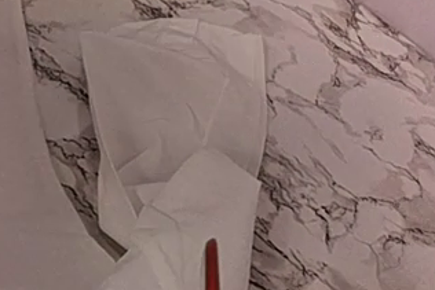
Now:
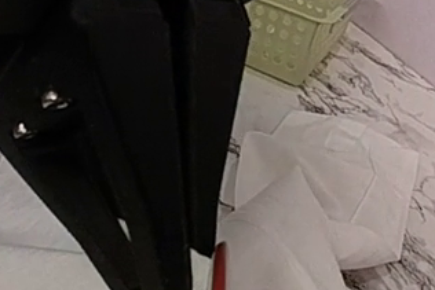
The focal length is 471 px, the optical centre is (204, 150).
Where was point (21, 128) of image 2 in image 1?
moved
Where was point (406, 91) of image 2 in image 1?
out of view
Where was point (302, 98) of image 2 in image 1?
[137, 1]
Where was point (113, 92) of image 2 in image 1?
moved
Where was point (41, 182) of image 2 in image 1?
moved
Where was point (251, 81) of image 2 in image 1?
out of view
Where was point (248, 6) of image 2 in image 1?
out of view
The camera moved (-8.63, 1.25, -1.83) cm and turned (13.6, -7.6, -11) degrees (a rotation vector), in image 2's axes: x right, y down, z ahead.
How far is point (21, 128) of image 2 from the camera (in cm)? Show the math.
Same point in image 1: it moved, so can't triangulate
Depth by eye ~ 11.5 cm
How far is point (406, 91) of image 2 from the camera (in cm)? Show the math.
Same point in image 1: out of view, so can't triangulate
Depth by eye ~ 52.5 cm
